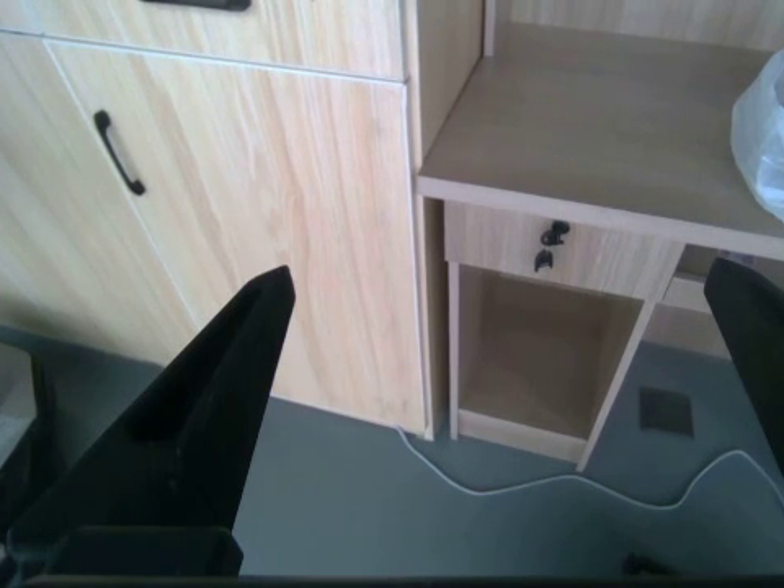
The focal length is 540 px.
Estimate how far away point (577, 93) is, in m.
0.77
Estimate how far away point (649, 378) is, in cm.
123.7
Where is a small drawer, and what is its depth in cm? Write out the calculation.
Position in the image: (616, 262)
Edge pixels: (446, 232), (671, 272)
Size in pixels = √((671 - 446)² + (272 - 232)²) = 229 px
Actual size ≈ 28.9 cm
Distance from the camera = focal length · actual size / size in pixels = 540 · 28.9 / 229 = 68.1 cm
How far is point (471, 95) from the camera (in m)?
0.76
